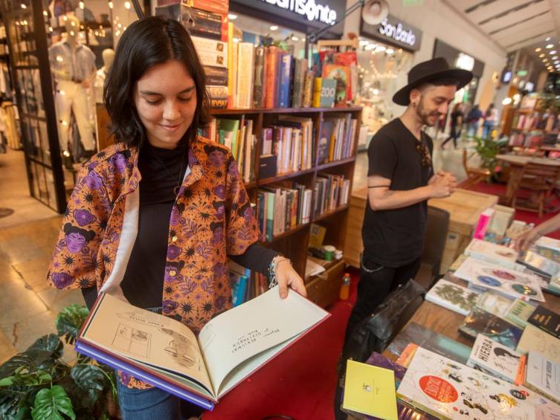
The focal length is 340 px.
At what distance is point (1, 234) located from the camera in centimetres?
345

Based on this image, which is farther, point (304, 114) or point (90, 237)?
point (304, 114)

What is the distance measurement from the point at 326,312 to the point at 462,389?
41 centimetres

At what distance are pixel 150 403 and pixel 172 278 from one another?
38 centimetres

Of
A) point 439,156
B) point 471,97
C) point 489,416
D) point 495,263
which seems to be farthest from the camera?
point 471,97

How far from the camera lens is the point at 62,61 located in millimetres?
3915

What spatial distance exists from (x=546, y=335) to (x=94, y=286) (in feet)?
4.67

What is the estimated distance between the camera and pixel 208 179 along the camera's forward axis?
3.37ft

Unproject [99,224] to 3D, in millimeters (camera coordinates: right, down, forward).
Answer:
(-476, 39, 910)

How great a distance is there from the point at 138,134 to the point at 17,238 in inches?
132

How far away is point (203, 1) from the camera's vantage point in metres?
1.40

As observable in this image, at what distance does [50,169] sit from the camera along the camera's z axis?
3.99 meters

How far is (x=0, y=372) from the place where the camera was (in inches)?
53.3

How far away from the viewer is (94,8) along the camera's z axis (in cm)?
369

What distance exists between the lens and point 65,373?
4.81 feet

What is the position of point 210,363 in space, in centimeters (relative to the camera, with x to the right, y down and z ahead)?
(-17, 38, 85)

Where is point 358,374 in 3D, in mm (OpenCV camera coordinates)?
(214, 446, 930)

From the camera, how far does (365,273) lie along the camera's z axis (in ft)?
6.18

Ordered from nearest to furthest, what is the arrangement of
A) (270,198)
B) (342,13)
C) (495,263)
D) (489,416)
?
(489,416)
(495,263)
(270,198)
(342,13)

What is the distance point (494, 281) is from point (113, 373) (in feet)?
5.56

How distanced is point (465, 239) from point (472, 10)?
8.74 meters

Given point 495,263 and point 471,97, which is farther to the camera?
point 471,97

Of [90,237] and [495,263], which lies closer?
[90,237]
